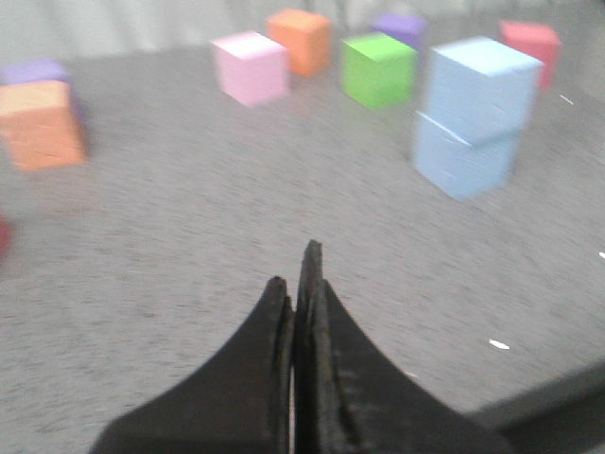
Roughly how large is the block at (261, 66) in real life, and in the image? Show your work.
Physical size ≈ 9.4 cm
Edge pixels: (216, 75), (287, 61)
Apparent size = √((287 - 216)² + (75 - 61)²) = 72 px
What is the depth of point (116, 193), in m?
0.43
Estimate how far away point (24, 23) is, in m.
0.64
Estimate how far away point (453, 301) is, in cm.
33.1
